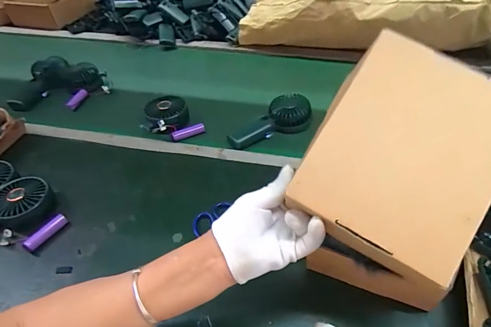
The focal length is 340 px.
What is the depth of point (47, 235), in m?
0.534
